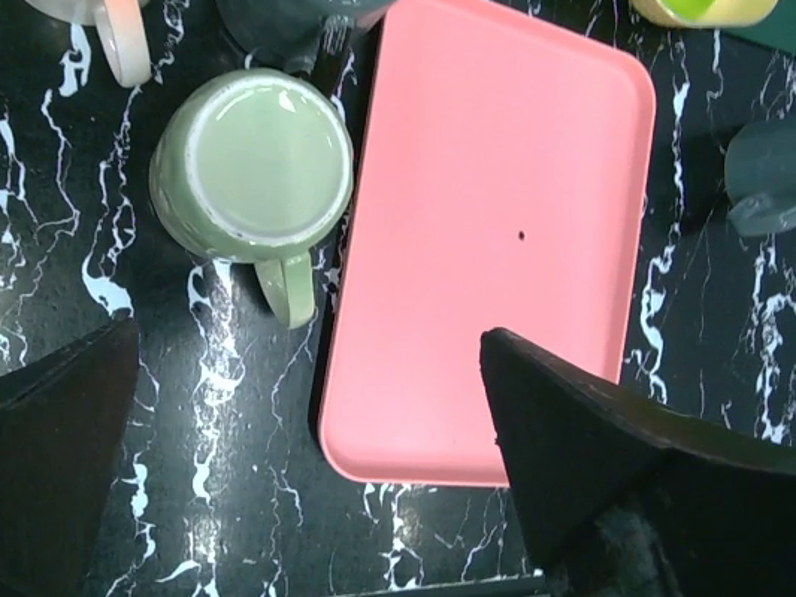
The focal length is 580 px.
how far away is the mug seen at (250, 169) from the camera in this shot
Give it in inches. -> 9.4
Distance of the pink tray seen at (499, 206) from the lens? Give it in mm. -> 385
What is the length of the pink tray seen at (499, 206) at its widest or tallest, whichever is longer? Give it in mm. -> 310
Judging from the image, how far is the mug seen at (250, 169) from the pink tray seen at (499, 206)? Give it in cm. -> 20.7
